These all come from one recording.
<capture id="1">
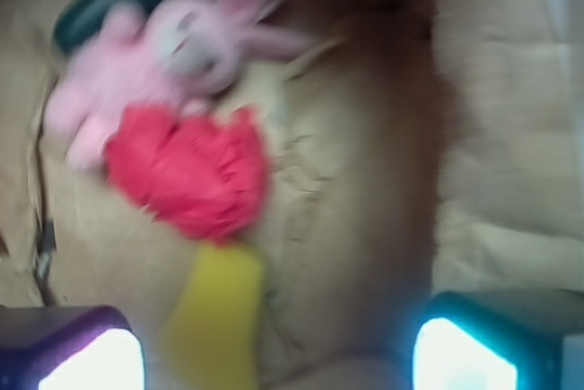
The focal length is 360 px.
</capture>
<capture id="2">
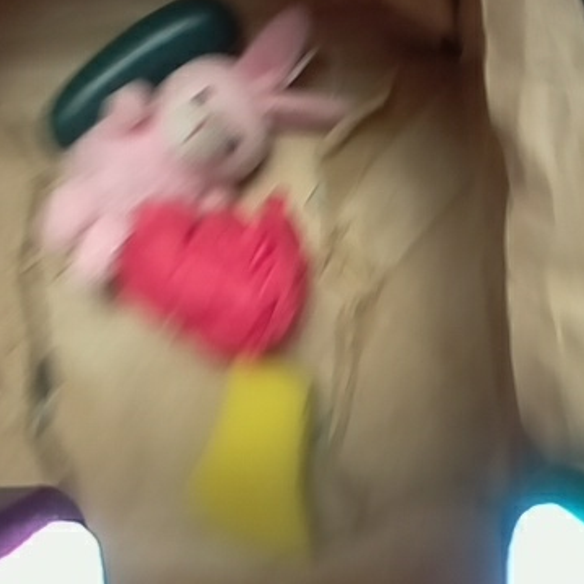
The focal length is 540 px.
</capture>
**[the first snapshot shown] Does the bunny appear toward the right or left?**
Left

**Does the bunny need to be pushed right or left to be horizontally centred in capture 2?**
Right

